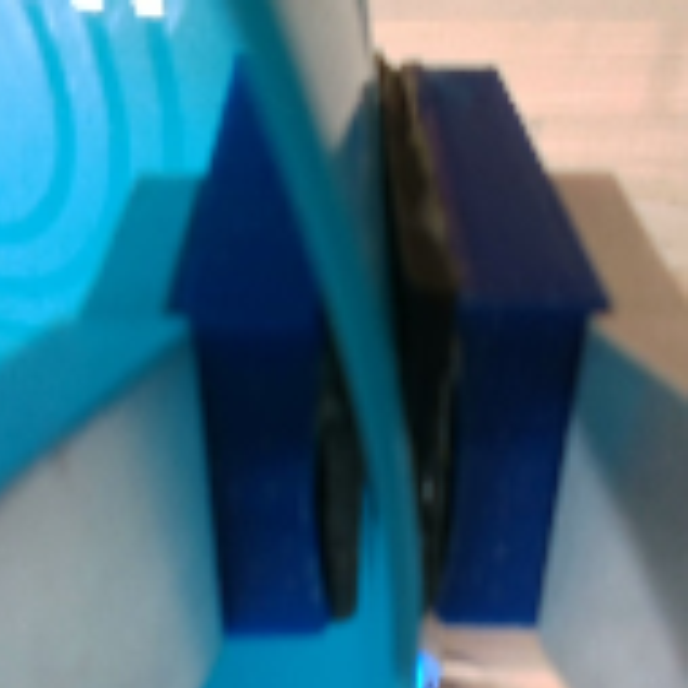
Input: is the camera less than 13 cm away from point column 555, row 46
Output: no
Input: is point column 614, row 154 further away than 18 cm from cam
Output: yes
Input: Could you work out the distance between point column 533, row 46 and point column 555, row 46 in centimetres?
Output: roughly 1.0 cm
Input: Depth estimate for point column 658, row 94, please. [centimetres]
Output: Roughly 33.0 cm.
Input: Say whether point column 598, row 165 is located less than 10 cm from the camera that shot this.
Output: no
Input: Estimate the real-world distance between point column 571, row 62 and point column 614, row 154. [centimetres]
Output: Approximately 4.6 cm.
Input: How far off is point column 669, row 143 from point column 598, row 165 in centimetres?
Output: 3.4 cm
